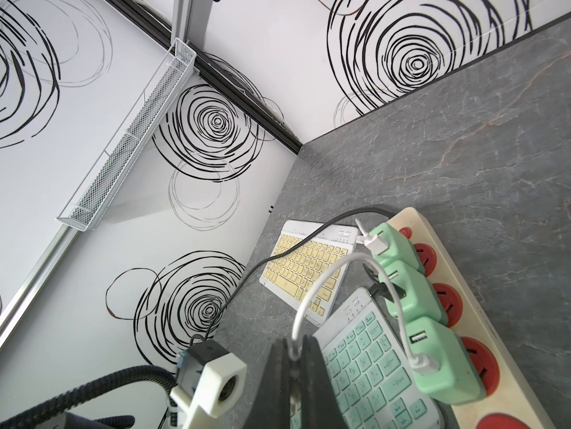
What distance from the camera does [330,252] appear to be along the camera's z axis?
395 millimetres

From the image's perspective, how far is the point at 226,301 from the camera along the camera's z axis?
64.1 cm

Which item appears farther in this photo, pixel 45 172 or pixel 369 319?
pixel 45 172

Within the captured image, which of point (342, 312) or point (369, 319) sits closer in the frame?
point (369, 319)

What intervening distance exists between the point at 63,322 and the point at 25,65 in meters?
0.518

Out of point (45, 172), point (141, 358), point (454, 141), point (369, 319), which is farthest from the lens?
point (141, 358)

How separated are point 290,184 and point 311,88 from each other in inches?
9.23

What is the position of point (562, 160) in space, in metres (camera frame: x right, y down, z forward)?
(0.244, -0.044, 0.200)

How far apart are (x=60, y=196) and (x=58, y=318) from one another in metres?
0.249

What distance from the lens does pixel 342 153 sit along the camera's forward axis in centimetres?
52.4

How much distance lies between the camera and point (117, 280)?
0.594m

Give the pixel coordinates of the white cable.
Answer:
[351,255]

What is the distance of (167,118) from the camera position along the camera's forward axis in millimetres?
648

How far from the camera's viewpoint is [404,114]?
1.340ft

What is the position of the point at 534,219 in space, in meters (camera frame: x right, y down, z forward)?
(0.215, 0.004, 0.198)

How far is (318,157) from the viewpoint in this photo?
615 mm

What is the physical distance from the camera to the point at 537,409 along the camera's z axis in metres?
0.141

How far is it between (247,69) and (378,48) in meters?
0.363
